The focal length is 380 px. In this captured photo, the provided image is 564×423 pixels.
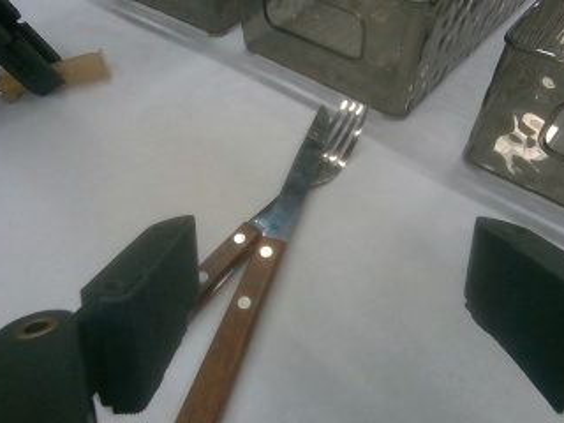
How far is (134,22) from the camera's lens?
0.355 meters

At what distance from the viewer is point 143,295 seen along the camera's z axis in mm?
70

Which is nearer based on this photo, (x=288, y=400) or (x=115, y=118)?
(x=288, y=400)

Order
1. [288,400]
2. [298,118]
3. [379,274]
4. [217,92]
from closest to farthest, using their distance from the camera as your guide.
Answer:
1. [288,400]
2. [379,274]
3. [298,118]
4. [217,92]

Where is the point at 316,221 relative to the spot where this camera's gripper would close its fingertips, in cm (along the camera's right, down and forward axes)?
(0.5, -0.1, 9.6)

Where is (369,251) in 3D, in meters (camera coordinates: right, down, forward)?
(0.045, 0.020, 0.195)

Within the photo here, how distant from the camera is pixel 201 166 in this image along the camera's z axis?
0.239 metres

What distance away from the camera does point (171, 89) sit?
29.0 cm

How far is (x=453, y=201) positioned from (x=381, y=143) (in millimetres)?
59

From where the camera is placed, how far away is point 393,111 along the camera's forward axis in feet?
0.815

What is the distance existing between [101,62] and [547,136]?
306 millimetres

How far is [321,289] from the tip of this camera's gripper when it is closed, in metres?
0.079

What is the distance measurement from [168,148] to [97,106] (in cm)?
7.7

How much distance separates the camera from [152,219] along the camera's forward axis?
0.216 m

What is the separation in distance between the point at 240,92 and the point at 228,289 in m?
0.158

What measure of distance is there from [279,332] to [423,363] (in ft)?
0.208

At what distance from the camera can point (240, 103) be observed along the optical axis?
27.4 centimetres

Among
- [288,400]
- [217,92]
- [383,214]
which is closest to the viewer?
[288,400]

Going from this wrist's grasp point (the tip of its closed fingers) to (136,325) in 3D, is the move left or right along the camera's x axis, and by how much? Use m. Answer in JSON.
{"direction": "left", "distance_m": 0.039}

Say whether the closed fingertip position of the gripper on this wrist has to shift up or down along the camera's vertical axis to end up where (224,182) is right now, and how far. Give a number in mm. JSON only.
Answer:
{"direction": "up", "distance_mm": 24}

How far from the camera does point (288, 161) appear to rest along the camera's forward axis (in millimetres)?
237

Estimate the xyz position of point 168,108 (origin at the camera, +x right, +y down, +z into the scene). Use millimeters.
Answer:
(-81, -74, 276)

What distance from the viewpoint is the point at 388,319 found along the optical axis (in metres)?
0.173

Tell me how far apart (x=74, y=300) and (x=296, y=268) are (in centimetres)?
10.9

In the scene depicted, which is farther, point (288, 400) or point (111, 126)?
point (111, 126)

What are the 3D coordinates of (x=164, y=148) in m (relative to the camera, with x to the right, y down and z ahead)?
(-0.075, -0.040, 0.250)
